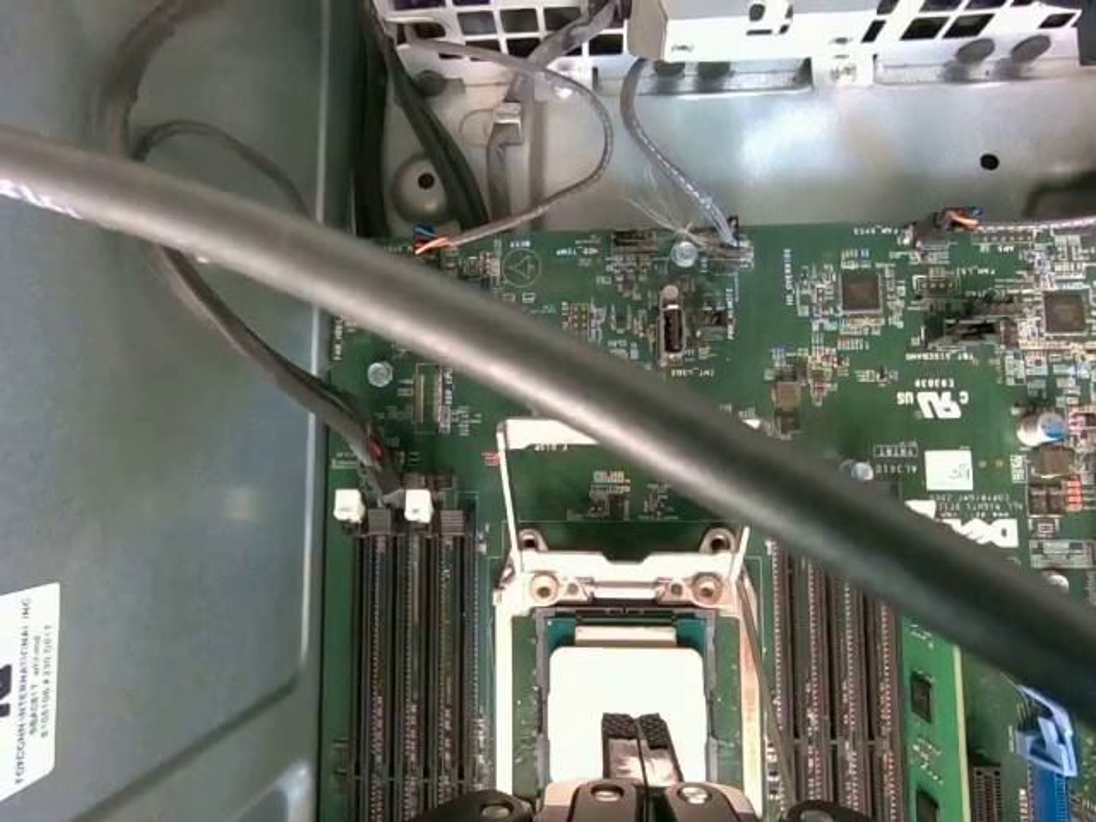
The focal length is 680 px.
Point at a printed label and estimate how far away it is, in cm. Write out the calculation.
Position in the image: (26, 687)
Edge pixels: (29, 589), (29, 785)
Apparent size = 785 − 589 = 196 px
Actual size ≈ 3.0 cm
Distance from the camera = focal length × actual size / apparent size = 680 × 3.0 / 196 = 10.4 cm
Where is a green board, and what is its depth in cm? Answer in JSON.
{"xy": [822, 360], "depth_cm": 20.1}
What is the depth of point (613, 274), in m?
0.209
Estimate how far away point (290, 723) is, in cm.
18.7
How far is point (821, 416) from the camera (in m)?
0.199
